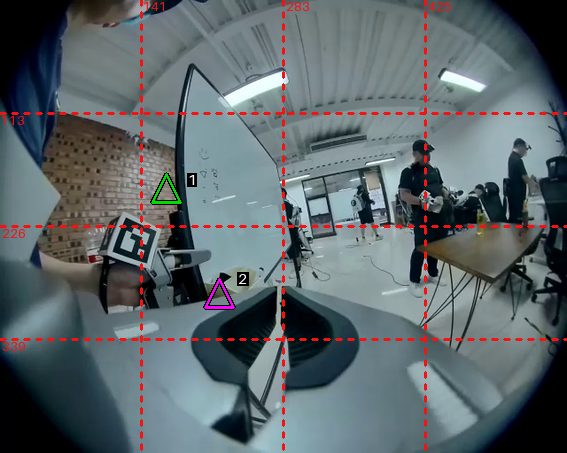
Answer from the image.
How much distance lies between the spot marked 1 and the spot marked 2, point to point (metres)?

About 1.64 metres.

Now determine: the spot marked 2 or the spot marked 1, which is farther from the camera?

The spot marked 1.

